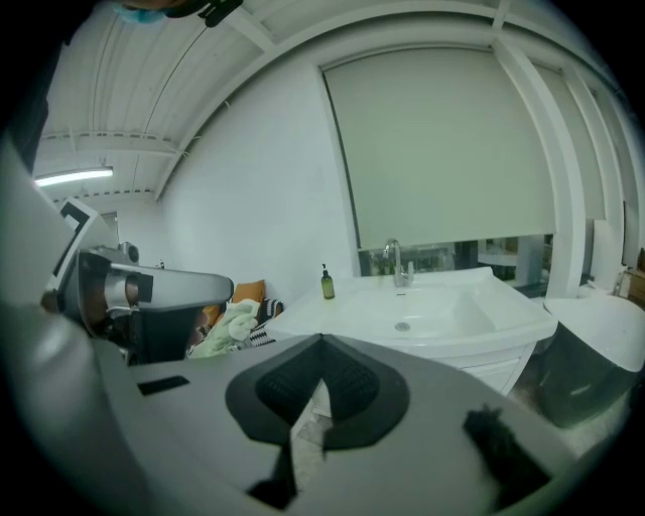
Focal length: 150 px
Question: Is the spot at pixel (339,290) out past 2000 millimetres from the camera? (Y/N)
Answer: N.

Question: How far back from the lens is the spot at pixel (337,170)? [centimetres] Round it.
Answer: Around 79 centimetres.

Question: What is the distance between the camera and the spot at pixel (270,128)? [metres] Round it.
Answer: Around 0.89 metres.

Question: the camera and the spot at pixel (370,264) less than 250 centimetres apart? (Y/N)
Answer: Y.

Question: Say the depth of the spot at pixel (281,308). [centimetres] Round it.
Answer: Around 118 centimetres.

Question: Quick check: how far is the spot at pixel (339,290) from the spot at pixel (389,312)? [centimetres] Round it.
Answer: Around 30 centimetres.

